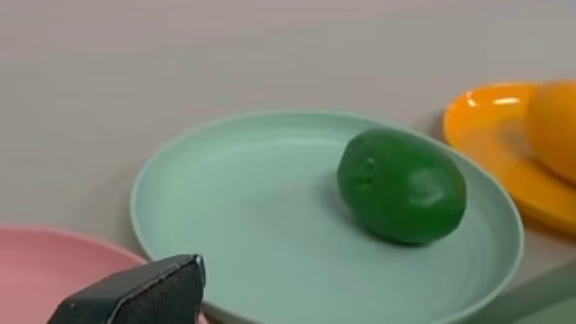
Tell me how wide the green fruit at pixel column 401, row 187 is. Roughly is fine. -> 0.07 m
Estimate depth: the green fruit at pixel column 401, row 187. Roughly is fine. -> 0.33 m
